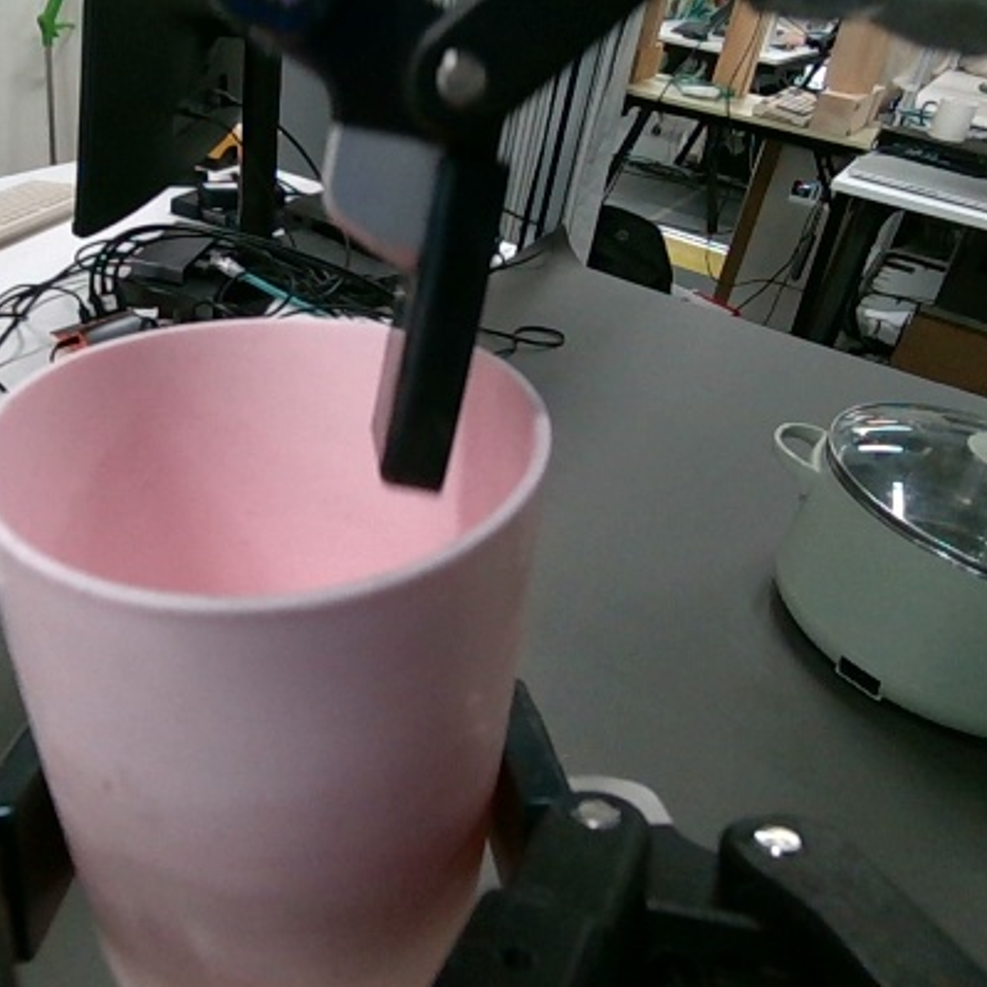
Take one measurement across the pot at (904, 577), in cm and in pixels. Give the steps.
Real size ≈ 23.2 cm
Edge pixels: (956, 411), (956, 728)
Apparent size = 728 - 411 = 317 px
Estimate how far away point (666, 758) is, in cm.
59.6
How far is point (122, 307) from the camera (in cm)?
100.7
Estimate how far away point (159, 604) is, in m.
0.080
